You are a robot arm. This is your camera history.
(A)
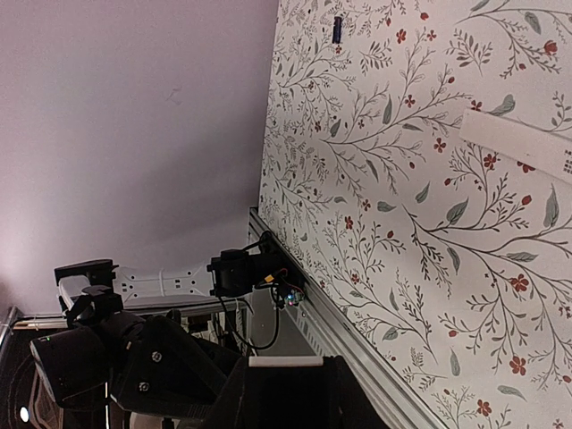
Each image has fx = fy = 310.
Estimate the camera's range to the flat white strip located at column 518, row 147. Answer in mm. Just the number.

187

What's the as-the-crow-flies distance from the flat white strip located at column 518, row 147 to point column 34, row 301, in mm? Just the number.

1033

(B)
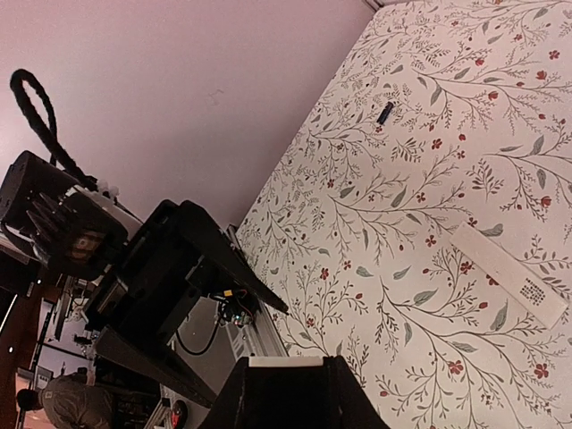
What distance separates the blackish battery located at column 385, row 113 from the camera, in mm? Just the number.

466

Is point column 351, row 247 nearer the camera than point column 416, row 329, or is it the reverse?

point column 416, row 329

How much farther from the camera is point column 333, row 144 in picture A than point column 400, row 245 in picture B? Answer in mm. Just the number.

72

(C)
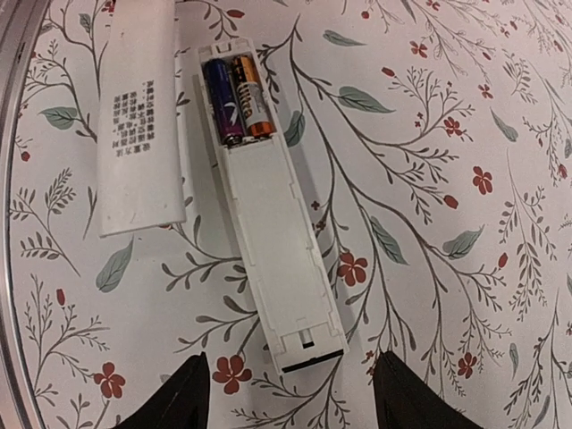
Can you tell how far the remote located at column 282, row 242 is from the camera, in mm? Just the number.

113

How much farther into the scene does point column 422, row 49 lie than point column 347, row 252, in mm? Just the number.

29

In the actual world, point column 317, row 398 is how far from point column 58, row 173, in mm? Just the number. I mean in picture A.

735

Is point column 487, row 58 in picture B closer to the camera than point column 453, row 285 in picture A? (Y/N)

N

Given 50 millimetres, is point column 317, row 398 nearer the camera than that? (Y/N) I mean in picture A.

N

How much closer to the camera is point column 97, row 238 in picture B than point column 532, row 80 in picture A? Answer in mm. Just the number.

34

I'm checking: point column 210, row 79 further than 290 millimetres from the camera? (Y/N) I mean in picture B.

Y

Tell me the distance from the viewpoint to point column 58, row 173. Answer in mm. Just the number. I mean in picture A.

558

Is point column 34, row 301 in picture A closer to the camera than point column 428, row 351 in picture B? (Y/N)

N

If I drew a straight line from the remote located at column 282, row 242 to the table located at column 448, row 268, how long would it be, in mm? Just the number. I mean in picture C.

90

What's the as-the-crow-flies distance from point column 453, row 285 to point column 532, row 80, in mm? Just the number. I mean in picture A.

195

